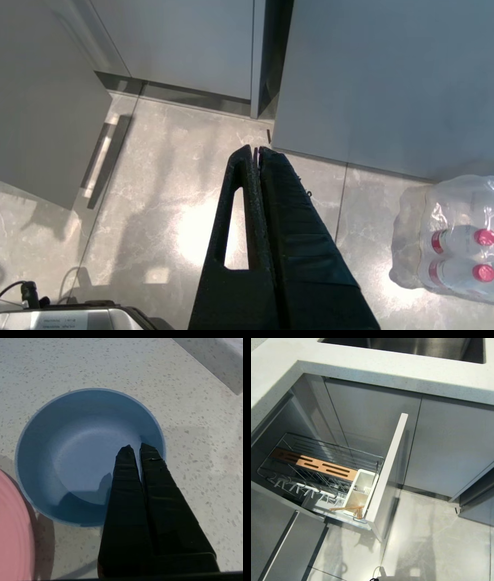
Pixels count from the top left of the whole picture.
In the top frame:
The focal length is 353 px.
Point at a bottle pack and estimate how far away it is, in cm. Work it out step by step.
Pixel: (486, 248)
Edge pixels: (484, 177), (484, 302)
Size in pixels = 302 - 177 = 125 px
Actual size: about 23.7 cm
Depth = focal length * actual size / size in pixels = 353 * 23.7 / 125 = 66.9 cm
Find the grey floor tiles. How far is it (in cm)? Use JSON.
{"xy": [160, 192], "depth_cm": 88.2}
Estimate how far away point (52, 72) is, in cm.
64.7
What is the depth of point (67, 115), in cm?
72.1
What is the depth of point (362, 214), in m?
0.839
